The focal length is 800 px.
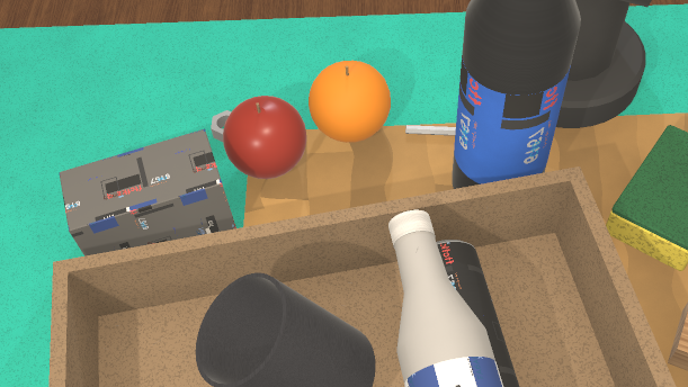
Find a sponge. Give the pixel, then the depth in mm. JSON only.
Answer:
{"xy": [675, 197], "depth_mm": 635}

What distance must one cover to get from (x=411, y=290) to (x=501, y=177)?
0.489 ft

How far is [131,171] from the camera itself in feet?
2.086

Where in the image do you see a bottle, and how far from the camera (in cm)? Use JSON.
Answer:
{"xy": [452, 378], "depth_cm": 48.3}

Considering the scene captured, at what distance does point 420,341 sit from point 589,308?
0.176m

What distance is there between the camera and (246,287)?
1.778ft

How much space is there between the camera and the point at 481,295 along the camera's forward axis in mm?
580

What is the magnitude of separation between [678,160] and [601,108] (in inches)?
3.24

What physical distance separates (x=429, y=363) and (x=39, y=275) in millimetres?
362

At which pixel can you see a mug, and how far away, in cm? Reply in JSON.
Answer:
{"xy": [297, 369], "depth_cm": 49.9}

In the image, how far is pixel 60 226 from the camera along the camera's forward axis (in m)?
0.702

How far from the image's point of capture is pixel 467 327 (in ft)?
1.650

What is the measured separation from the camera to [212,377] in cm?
51.5

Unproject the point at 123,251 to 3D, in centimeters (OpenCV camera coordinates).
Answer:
(-16.4, 4.3, 59.1)

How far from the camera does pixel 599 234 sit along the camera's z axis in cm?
57.5

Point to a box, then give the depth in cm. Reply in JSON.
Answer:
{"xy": [146, 196], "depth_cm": 62.1}

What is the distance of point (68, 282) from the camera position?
0.580 meters

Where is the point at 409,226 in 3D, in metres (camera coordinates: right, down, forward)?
(0.045, 0.023, 0.556)
